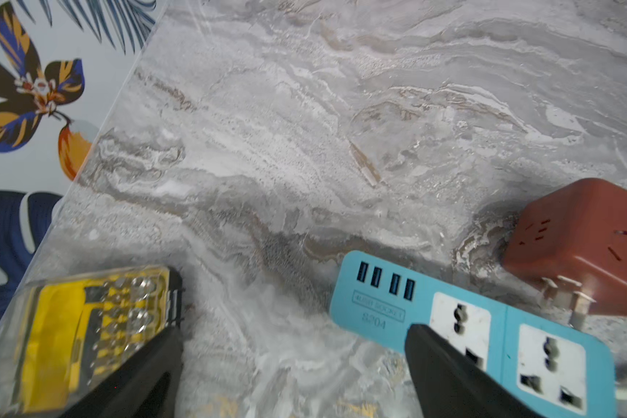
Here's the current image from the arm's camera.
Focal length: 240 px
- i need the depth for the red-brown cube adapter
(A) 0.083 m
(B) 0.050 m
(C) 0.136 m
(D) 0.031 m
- (C)
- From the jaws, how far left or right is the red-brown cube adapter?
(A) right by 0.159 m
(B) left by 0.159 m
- (A)
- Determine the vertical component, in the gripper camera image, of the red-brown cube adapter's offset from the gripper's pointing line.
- Up by 0.010 m.
